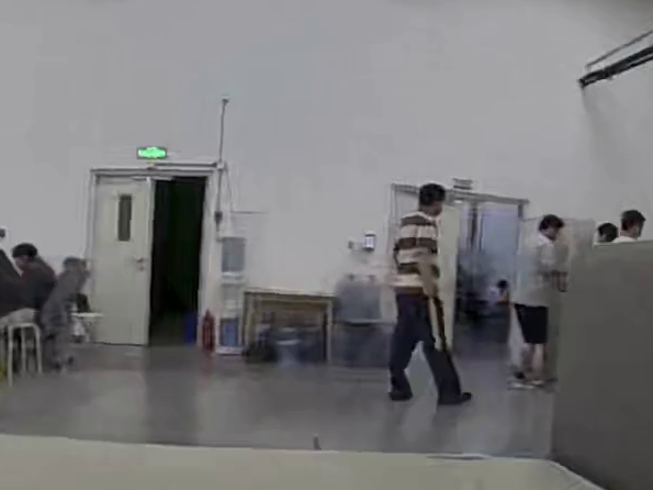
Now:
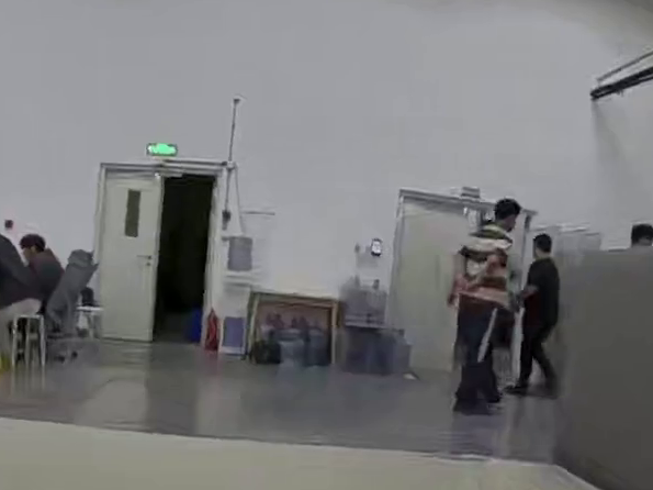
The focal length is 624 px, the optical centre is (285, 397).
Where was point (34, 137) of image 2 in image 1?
[24, 146]
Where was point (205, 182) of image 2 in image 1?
[196, 184]
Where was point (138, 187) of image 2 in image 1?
[129, 191]
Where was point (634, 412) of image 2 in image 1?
[629, 407]
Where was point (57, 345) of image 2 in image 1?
[53, 352]
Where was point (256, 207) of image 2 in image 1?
[247, 206]
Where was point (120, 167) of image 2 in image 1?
[110, 172]
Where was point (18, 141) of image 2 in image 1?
[7, 150]
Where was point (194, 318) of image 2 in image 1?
[189, 319]
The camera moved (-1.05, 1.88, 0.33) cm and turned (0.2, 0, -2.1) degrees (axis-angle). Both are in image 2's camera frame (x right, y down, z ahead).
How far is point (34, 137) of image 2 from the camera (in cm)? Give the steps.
In image 1: (24, 146)
Lens distortion: too large to triangulate
Depth ≈ 681.1 cm
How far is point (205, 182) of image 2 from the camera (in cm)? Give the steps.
In image 1: (196, 184)
Lens distortion: too large to triangulate
Depth ≈ 723.1 cm
